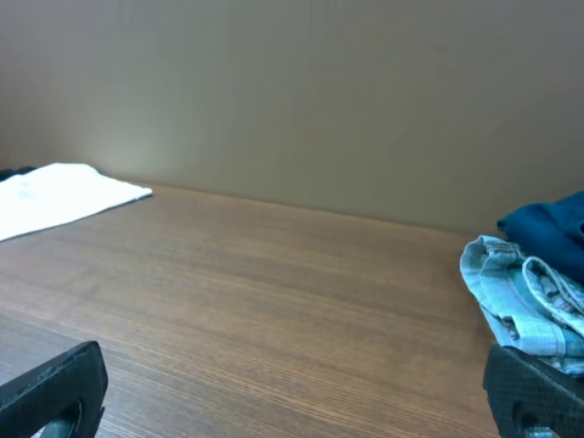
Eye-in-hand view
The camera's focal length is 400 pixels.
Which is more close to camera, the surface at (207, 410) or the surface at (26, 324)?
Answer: the surface at (207, 410)
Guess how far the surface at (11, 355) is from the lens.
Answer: Around 36.0cm.
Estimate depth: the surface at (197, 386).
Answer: About 33.2cm from the camera.
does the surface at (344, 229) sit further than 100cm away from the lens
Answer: no
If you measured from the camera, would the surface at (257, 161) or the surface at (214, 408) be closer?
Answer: The surface at (214, 408) is closer to the camera.
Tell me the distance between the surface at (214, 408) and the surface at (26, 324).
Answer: Close to 22.6cm.
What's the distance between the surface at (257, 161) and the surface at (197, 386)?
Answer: Around 41.1cm.
